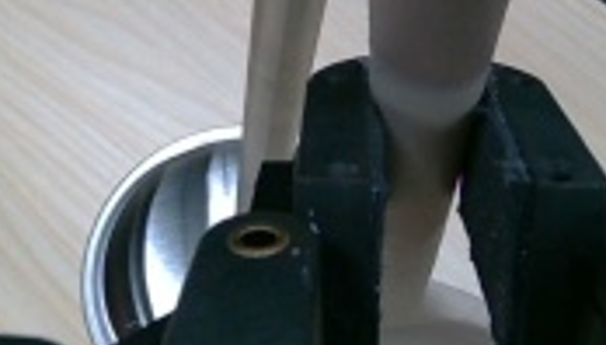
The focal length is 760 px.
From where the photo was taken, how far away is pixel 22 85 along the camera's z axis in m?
0.393

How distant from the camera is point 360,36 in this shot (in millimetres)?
427

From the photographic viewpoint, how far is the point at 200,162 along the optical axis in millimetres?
378

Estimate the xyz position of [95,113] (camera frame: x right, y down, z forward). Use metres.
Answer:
(-0.104, -0.031, 0.389)

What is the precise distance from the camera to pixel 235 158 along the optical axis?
14.96 inches

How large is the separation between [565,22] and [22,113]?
0.313 metres

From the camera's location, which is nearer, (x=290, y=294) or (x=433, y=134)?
(x=290, y=294)

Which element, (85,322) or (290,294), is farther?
(85,322)

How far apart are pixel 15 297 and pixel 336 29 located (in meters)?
0.213

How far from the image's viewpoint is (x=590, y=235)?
0.246 feet

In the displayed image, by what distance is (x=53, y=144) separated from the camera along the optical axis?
380 millimetres

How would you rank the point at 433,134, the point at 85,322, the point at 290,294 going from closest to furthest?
1. the point at 290,294
2. the point at 433,134
3. the point at 85,322

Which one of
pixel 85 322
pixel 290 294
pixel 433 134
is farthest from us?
pixel 85 322

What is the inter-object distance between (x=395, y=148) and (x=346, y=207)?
1.9 cm

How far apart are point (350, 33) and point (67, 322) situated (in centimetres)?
20.9

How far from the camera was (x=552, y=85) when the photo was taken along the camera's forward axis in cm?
42.6

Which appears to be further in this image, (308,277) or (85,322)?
(85,322)

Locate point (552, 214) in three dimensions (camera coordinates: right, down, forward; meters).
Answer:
(0.025, 0.004, 0.074)

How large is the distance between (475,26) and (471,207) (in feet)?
0.084

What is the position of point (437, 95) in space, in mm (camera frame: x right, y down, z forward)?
(15, -9, 86)

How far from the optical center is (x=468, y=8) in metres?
0.074

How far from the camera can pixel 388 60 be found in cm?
8.5

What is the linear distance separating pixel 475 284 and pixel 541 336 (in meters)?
0.288
